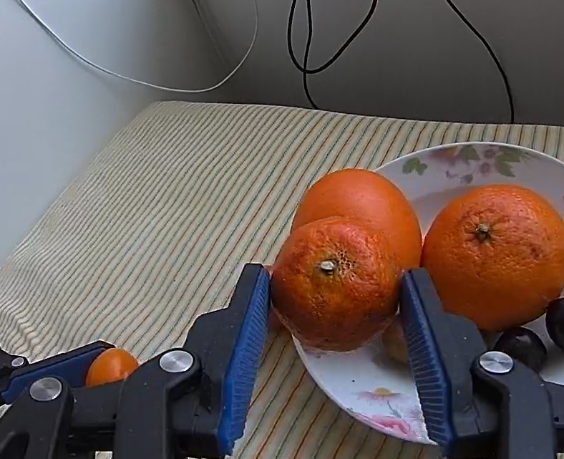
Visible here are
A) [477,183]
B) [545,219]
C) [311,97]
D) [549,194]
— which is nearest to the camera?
[545,219]

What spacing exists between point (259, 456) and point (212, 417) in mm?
159

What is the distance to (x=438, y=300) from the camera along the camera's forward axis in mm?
98

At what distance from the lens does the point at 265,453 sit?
209mm

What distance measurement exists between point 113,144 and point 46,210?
118mm

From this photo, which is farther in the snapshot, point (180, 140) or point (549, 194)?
point (180, 140)

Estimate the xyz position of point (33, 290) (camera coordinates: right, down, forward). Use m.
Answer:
(-0.241, 0.066, 0.376)

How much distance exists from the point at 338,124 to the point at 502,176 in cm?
16.4

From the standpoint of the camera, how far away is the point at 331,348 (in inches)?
4.83

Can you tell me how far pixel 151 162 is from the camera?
443 mm

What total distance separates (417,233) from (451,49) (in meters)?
0.307

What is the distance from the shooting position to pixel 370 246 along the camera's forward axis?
0.117 meters

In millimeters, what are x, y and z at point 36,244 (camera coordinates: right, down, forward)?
(-271, 25, 433)

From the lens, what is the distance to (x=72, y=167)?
0.496m

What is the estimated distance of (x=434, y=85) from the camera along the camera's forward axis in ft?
1.493

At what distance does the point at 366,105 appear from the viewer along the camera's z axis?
20.68 inches

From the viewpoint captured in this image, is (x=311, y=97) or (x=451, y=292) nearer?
(x=451, y=292)

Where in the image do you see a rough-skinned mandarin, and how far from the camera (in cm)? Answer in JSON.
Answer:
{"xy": [333, 290], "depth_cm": 11.2}
